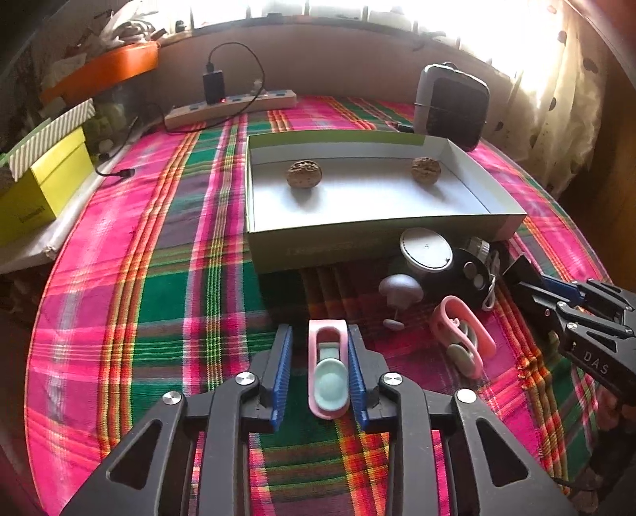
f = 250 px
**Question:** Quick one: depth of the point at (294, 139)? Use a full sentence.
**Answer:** The camera is separated from the point at (294, 139) by 222 millimetres.

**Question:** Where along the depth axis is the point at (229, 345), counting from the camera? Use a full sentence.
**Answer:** The point at (229, 345) lies at roughly 124 millimetres from the camera.

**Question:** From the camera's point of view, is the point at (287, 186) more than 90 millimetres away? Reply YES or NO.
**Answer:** YES

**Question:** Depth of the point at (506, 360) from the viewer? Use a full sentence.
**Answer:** The z-distance from the camera to the point at (506, 360) is 119 millimetres.

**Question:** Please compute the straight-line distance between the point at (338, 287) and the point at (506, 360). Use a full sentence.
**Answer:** The direct distance between the point at (338, 287) and the point at (506, 360) works out to 127 millimetres.

